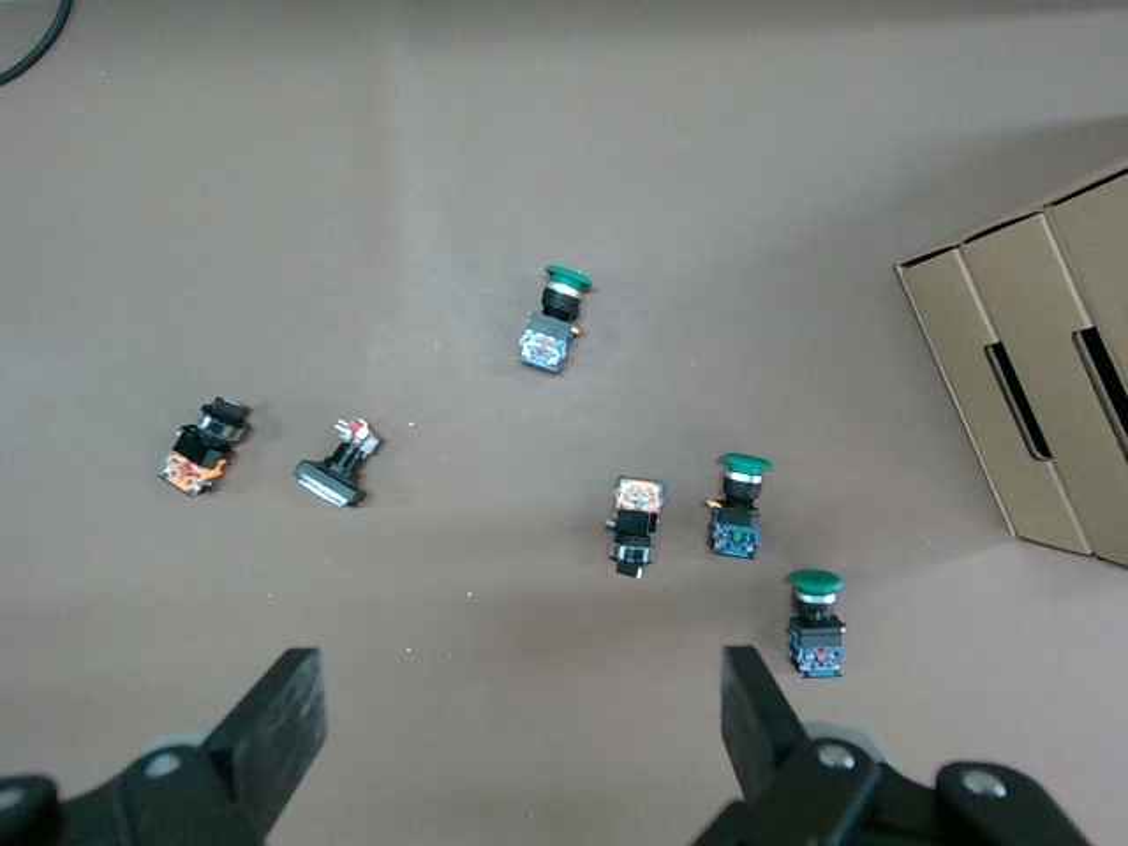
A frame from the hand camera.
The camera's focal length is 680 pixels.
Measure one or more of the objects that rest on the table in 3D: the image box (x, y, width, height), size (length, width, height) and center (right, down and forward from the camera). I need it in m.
- small robot figure: [160, 397, 89, 100], [0.078, 0.038, 0.034], [-0.276, 0.017, 0.533] m
- small robot figure: [294, 418, 87, 90], [0.065, 0.051, 0.031], [-0.167, 0.031, 0.533] m
- small robot figure: [518, 266, 74, 106], [0.078, 0.038, 0.025], [-0.006, -0.079, 0.531] m
- small robot figure: [705, 453, 65, 106], [0.077, 0.039, 0.026], [0.132, 0.063, 0.531] m
- small robot figure: [605, 476, 59, 104], [0.077, 0.037, 0.024], [0.053, 0.080, 0.534] m

